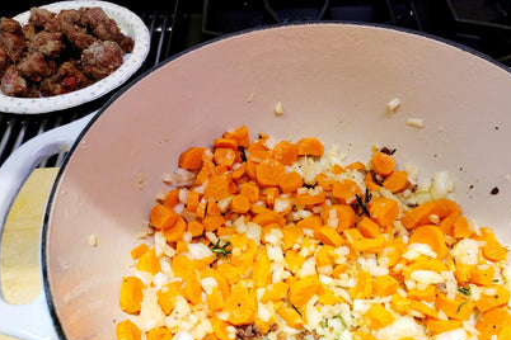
What's the real length of the diced carrot @ (x=429, y=212), longest dimension, in inches? close to 1.2 inches
